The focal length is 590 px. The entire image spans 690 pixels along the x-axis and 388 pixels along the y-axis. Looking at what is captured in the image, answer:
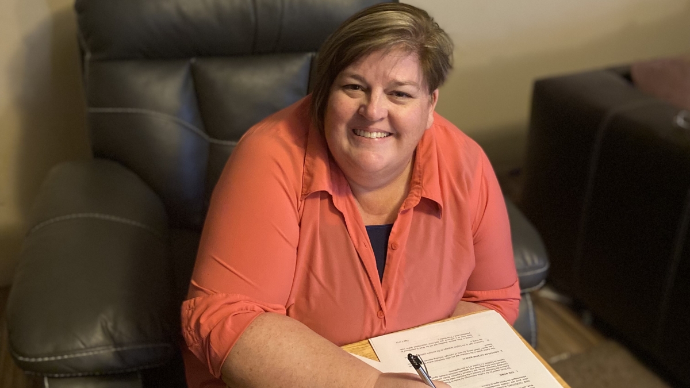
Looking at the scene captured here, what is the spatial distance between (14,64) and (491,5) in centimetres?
158

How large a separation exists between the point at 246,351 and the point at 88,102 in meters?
0.88

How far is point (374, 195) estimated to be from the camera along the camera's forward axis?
1.09 meters

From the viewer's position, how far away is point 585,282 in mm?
1945

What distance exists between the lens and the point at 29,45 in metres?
1.65

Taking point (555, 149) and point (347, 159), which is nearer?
point (347, 159)

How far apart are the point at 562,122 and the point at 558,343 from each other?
72 cm

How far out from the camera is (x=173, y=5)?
1.41m

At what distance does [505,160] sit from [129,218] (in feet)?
5.71

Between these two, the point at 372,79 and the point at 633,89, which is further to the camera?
the point at 633,89

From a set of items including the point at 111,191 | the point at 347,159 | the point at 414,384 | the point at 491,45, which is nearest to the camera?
the point at 414,384

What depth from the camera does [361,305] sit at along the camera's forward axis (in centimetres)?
103

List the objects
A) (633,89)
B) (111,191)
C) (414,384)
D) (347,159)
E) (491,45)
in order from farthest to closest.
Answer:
(491,45) > (633,89) > (111,191) > (347,159) > (414,384)

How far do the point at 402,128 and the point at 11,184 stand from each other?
1.40 m

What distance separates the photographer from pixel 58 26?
1663 millimetres

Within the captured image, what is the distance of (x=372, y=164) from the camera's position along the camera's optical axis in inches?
39.4

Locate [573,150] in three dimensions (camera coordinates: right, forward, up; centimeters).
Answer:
(72, 185, 14)

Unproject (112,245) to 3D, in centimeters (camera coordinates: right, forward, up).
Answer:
(-47, 118, -10)

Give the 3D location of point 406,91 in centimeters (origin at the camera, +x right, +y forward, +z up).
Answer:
(10, 98, 17)

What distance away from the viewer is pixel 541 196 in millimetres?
2043

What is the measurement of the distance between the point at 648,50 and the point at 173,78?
2.11 m

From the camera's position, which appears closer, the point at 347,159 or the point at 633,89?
the point at 347,159

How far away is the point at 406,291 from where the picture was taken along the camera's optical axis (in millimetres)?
1064
